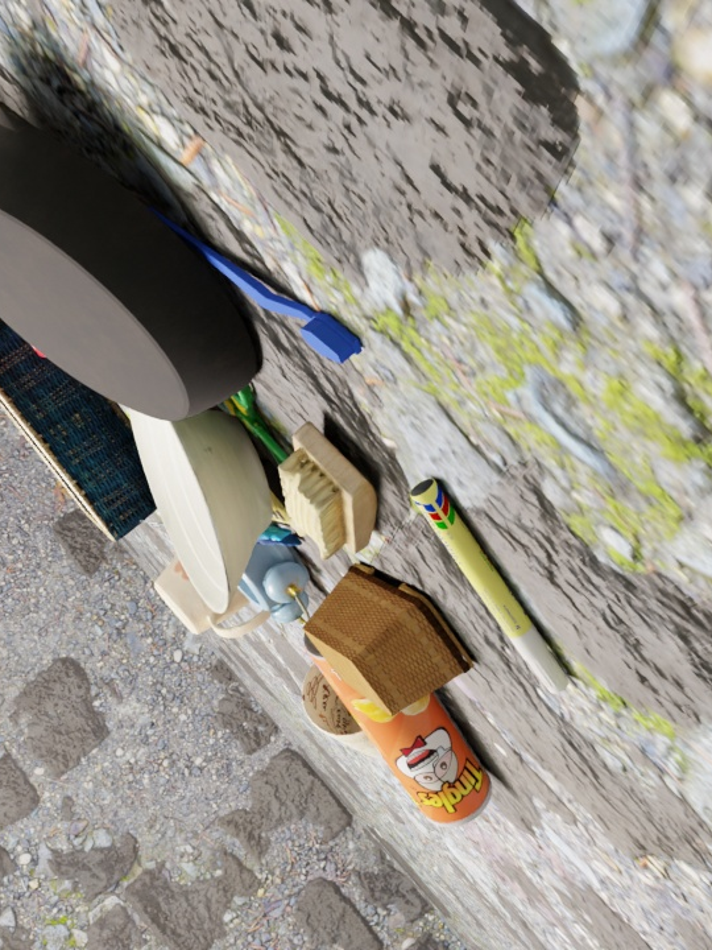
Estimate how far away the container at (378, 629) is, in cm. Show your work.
Edges: (349, 568), (450, 681)
Real size across the view ≈ 10.0 cm
Apparent size = √((450 − 349)² + (681 − 568)²) = 152 px
Focal length ≈ 1210 px
Distance = focal length × real size / apparent size = 1210 × 10.0 / 152 = 79.6 cm
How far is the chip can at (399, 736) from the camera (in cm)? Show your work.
Edges: (305, 635), (442, 823)
Real size across the view ≈ 17.9 cm
Apparent size = √((442 − 305)² + (823 − 635)²) = 233 px
Distance = focal length × real size / apparent size = 1210 × 17.9 / 233 = 93.0 cm
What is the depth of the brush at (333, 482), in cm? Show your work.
Edges: (286, 458), (368, 544)
Real size across the view ≈ 6.8 cm
Apparent size = √((368 − 286)² + (544 − 458)²) = 119 px
Distance = focal length × real size / apparent size = 1210 × 6.8 / 119 = 69.1 cm
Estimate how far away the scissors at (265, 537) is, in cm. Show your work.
Edges: (150, 523), (301, 539)
Real size across the view ≈ 12.0 cm
Apparent size = √((301 − 150)² + (539 − 523)²) = 152 px
Distance = focal length × real size / apparent size = 1210 × 12.0 / 152 = 95.5 cm
